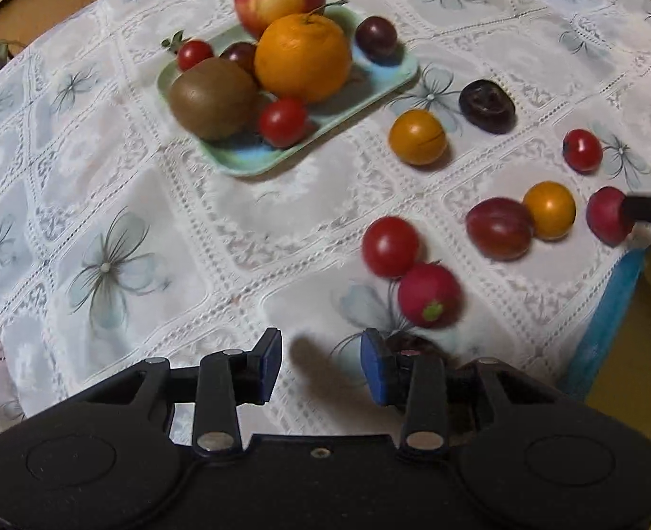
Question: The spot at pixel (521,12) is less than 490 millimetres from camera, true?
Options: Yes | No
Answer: Yes

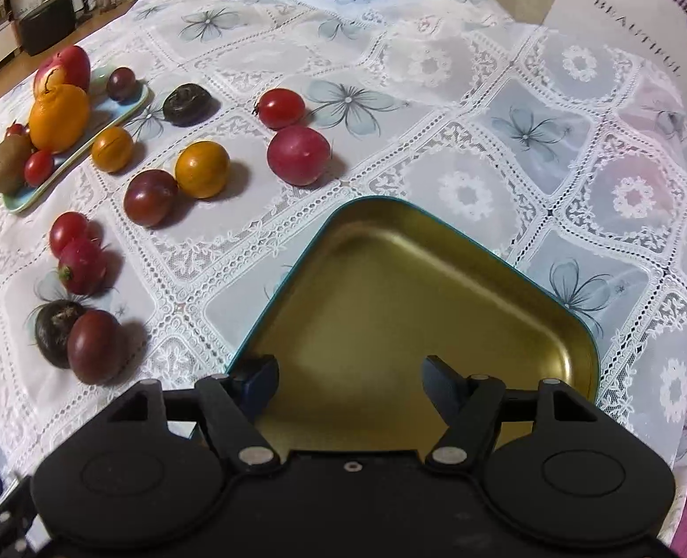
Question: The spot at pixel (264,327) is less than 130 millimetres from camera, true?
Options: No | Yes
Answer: No

